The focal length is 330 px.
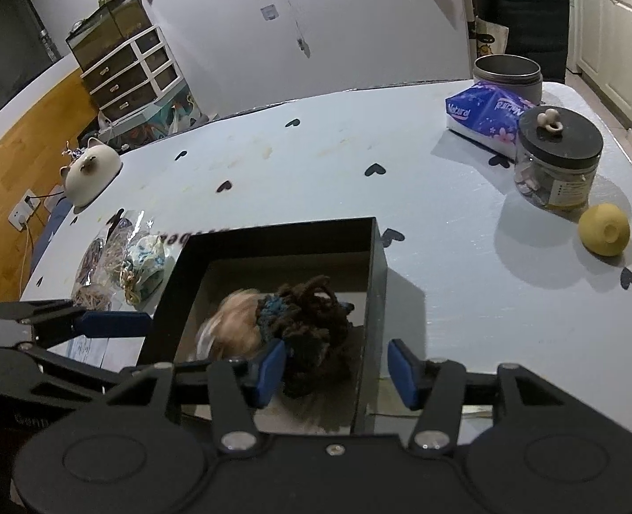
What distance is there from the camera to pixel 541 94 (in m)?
0.37

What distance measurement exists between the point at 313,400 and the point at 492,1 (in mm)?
1252

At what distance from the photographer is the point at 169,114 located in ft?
3.75

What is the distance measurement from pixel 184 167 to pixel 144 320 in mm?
441

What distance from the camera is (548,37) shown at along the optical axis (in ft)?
2.50

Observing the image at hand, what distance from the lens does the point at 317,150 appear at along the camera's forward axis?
46.9cm

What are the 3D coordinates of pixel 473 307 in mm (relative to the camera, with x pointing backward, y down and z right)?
(-257, 43, 133)

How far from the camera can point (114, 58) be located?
911 millimetres

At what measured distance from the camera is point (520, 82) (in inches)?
13.84

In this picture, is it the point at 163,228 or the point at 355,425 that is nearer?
the point at 355,425

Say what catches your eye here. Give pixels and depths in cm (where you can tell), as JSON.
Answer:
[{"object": "white cat-shaped pot", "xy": [89, 174], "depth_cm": 65.1}, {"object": "metal tin", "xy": [507, 75], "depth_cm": 35.3}, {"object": "purple tissue pack", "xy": [485, 114], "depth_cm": 33.7}, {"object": "lidded glass jar", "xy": [557, 158]}, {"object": "yellow fruit", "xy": [603, 229], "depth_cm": 21.7}]

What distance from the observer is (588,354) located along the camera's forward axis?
0.628ft

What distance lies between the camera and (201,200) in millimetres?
491

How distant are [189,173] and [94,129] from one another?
3.861 feet

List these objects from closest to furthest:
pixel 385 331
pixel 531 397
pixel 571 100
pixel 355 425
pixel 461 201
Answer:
pixel 531 397
pixel 355 425
pixel 385 331
pixel 461 201
pixel 571 100

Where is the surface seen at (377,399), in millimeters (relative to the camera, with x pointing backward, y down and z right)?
(-235, 110, 46)

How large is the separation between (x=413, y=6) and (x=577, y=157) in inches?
37.13

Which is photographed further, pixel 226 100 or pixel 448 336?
pixel 226 100
